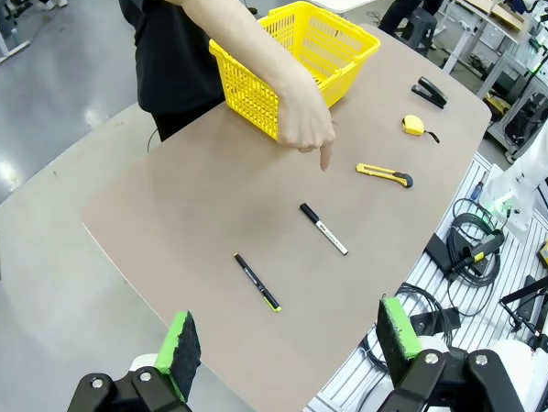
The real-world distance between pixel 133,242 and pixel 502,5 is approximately 264.6 cm.
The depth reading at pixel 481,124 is 93.9 cm.
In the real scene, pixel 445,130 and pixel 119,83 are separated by 210.1 cm, point to point.
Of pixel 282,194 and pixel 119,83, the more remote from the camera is pixel 119,83.
